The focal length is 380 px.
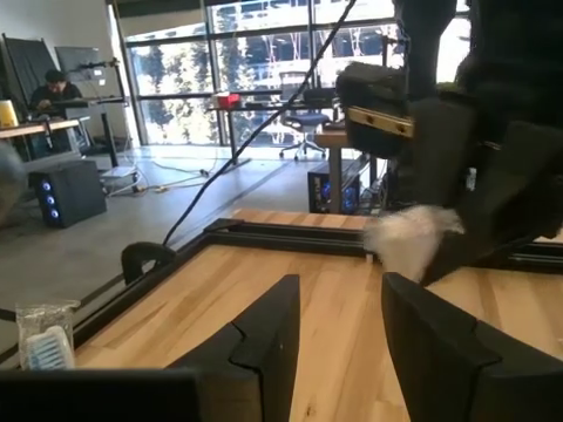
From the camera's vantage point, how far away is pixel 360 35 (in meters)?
4.277

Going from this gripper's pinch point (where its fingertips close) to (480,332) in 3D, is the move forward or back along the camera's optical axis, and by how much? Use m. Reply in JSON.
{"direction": "back", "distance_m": 0.041}

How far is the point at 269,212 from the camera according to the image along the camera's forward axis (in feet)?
2.818

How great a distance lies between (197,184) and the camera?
4.385 m

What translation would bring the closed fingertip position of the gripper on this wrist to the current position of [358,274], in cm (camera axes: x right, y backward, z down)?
(10.1, -47.2, 7.9)

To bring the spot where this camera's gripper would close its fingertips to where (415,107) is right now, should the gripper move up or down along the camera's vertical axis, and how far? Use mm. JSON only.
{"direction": "up", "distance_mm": 67}

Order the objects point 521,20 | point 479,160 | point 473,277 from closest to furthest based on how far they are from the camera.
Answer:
1. point 521,20
2. point 479,160
3. point 473,277

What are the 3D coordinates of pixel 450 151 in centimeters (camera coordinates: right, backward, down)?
(7.1, -15.4, -2.5)

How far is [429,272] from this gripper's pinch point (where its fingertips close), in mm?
52

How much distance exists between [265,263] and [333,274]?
0.124m

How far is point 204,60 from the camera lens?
5.039 meters

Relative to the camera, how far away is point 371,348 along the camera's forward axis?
42.4cm

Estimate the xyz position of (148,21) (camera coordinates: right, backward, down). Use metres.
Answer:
(-1.748, -5.153, -2.506)

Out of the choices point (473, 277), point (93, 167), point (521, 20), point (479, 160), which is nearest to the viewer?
point (521, 20)

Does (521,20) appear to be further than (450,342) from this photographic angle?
Yes

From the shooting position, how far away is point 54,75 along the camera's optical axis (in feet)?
12.394

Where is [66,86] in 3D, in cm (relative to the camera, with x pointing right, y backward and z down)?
(-209.5, -386.2, -122.2)

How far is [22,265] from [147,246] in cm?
275.6

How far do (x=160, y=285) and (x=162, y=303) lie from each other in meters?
0.055

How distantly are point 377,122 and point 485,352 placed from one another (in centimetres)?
16.1

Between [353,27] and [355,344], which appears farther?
[353,27]

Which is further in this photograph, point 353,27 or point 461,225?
point 353,27

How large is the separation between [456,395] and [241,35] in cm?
528.4

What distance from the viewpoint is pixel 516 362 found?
0.056 metres

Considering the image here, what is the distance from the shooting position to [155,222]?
3.435 metres

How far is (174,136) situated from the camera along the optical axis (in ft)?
17.685

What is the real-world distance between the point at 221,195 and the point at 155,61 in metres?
2.549
